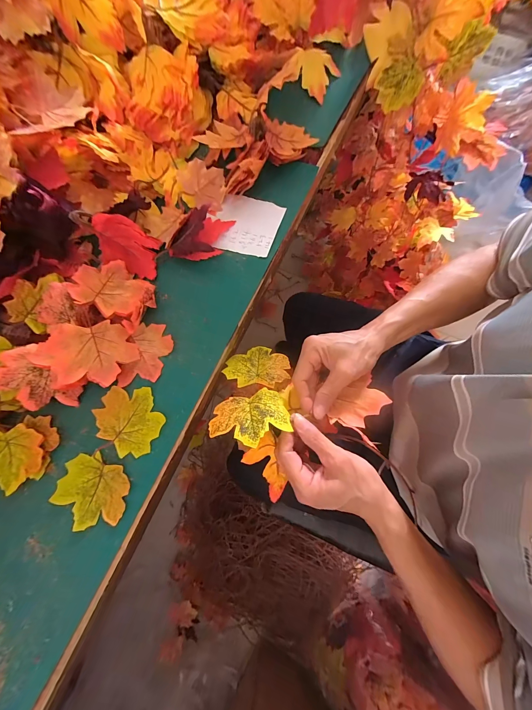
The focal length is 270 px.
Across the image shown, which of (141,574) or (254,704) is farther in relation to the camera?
(141,574)

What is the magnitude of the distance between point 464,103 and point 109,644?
1560 mm

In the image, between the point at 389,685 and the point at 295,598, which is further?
the point at 295,598

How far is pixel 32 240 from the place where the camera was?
0.371 meters

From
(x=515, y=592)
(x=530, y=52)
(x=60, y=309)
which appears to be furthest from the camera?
(x=530, y=52)

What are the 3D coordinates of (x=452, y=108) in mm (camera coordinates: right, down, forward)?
(319, -421, 454)

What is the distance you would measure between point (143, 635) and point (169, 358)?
3.227 ft

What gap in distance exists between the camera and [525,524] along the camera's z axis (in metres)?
0.182

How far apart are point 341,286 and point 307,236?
0.307m

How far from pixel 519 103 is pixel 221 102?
1251mm

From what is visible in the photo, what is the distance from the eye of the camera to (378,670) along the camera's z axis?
1.860 feet

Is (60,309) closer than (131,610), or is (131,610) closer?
(60,309)

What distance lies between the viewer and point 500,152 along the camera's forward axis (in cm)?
49.3

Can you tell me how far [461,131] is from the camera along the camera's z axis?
17.87 inches

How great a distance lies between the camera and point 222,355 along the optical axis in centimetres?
36.7

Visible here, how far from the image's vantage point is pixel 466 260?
0.333 m

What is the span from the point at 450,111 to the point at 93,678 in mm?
1610

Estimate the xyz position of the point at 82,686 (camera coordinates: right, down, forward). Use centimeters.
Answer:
(-52.4, 94.6, 75.6)

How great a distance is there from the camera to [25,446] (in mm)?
348

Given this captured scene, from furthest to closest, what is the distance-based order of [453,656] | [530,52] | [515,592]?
[530,52]
[453,656]
[515,592]

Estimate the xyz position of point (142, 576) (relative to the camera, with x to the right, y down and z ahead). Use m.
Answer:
(-0.417, 0.748, 0.894)

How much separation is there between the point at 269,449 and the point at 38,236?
43.3 cm

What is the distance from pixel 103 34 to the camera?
1.265 feet
